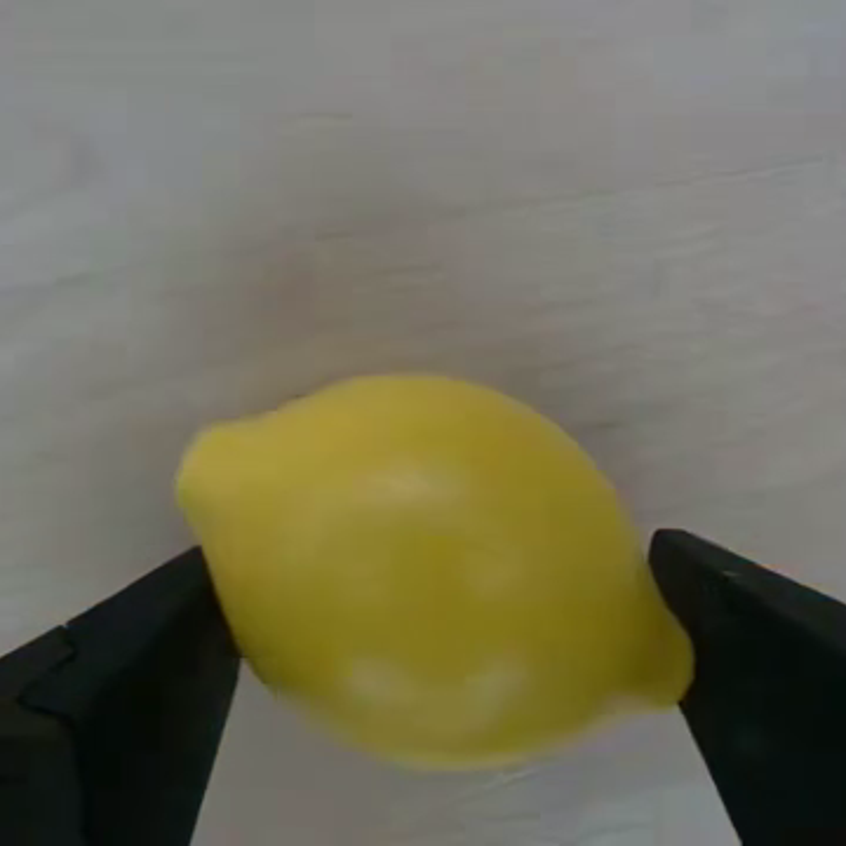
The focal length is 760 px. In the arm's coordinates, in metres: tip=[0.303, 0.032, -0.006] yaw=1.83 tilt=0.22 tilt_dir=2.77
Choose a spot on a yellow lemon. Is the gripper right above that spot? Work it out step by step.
Yellow lemon: pixel (424, 565)
Spot straight below the gripper: (429, 562)
Gap right in the picture ≈ -0.008 m
Gap up in the picture ≈ 0.012 m
Picture right, in the arm's axes = (cos(yaw), sin(yaw)) = (cos(1.83), sin(1.83)) = (-0.256, 0.967)
Picture up, in the arm's axes = (-sin(yaw), cos(yaw)) = (-0.967, -0.256)
Move = gap right × picture right + gap up × picture up = -0.008 × (-0.256, 0.967) + 0.012 × (-0.967, -0.256) = (-0.010, -0.011) m
Target = tip + move = (0.303, 0.032) + (-0.010, -0.011) = (0.293, 0.021) m
Distance to move = √((-0.010)² + (-0.011)²) = 0.015 m
Lined up (within 0.02 m)? 0.015 < 0.02, so yes
